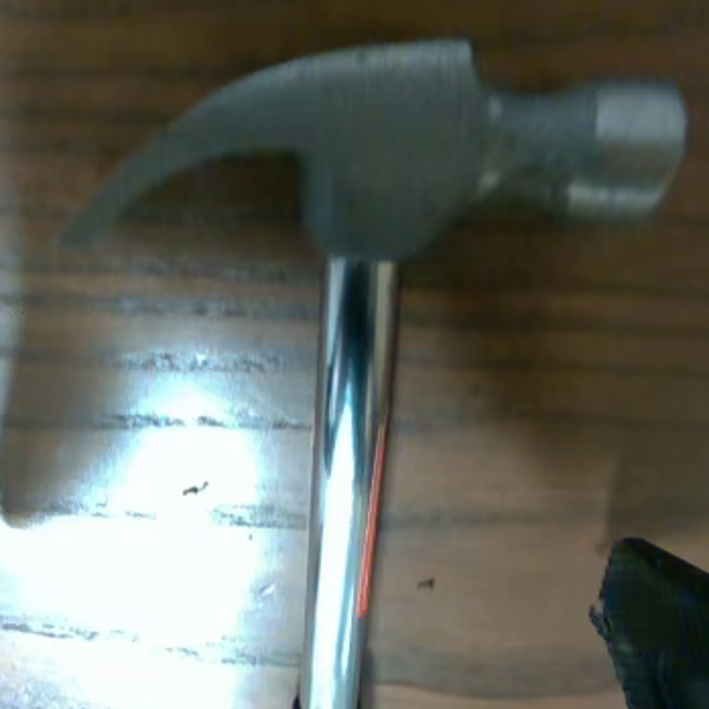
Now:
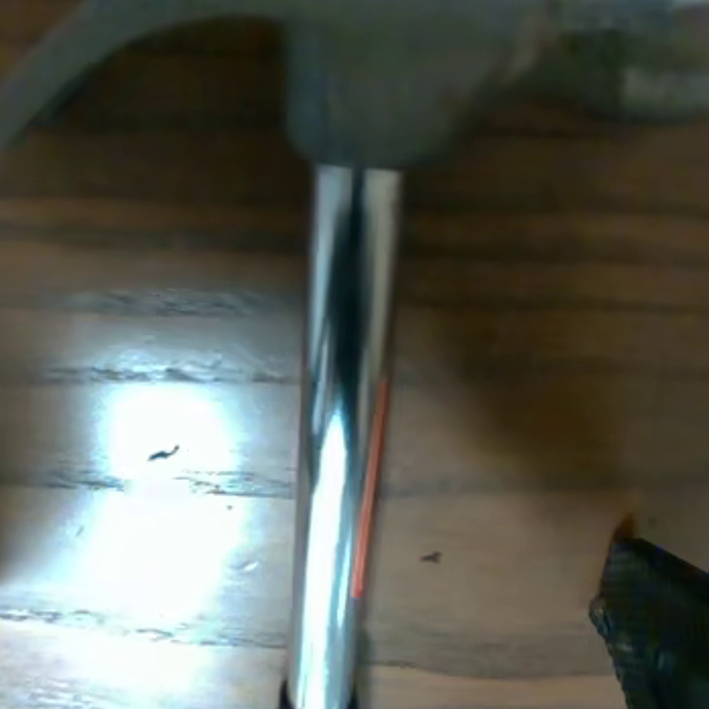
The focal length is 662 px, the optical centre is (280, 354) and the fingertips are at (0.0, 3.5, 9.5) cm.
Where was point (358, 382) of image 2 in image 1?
[362, 428]
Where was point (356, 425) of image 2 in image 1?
[361, 464]
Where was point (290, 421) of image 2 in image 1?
[305, 461]
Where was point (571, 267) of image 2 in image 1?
[541, 335]
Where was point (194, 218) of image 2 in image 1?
[227, 293]
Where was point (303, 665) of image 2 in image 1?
[314, 677]
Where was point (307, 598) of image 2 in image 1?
[318, 616]
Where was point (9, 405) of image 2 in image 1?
[64, 445]
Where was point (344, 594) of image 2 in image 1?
[351, 612]
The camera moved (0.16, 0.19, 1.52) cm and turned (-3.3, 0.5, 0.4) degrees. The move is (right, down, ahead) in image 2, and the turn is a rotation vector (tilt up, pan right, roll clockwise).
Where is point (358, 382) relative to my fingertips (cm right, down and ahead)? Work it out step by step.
Same point in image 1: (362, 428)
Lens distortion: small
Corrected for the turn = (362, 428) rotated by (3.3, -0.5, -0.4) degrees = (356, 389)
Disparity in y = 389 - 382 = 7 px, too small to triangulate
Estimated depth: about 7.5 cm
Right of the camera = (x - centre x) * depth / focal length = (358 - 280) * 7.5 / 662 = 0.9 cm
Down from the camera = (y - centre y) * depth / focal length = (382 - 354) * 7.5 / 662 = 0.3 cm
From the fingertips = (right, down, depth) - fingertips = (0.9, 0.3, 7.5) - (0.0, 3.5, 9.5) = (0.9, -3.2, -2.0) cm
Is that point where the fingertips would close? no
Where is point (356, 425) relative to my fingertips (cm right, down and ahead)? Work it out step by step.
Same point in image 1: (361, 464)
Lens distortion: small
Corrected for the turn = (361, 464) rotated by (3.3, -0.5, -0.4) degrees = (355, 425)
Disparity in x = 355 - 356 = -1 px, too small to triangulate
Estimated depth: about 7.8 cm
Right of the camera = (x - centre x) * depth / focal length = (356 - 280) * 7.8 / 662 = 0.9 cm
Down from the camera = (y - centre y) * depth / focal length = (425 - 354) * 7.8 / 662 = 0.8 cm
From the fingertips = (right, down, depth) - fingertips = (0.9, 0.8, 7.8) - (0.0, 3.5, 9.5) = (0.9, -2.7, -1.7) cm
Is that point where the fingertips would close? no
